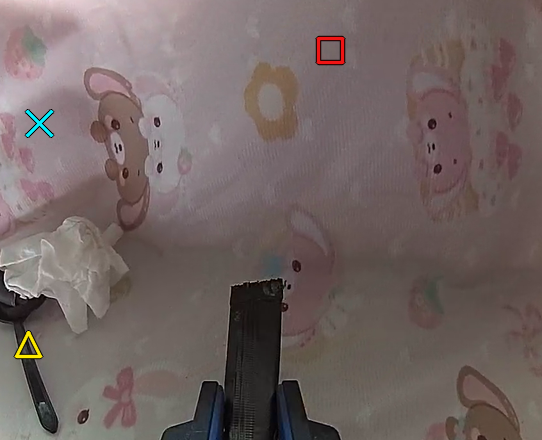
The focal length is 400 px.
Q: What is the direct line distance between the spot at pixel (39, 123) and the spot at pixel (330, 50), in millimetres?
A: 161
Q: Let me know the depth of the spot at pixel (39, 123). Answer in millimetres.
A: 194
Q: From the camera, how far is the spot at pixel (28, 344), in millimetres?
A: 172
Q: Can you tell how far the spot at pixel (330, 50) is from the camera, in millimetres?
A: 154
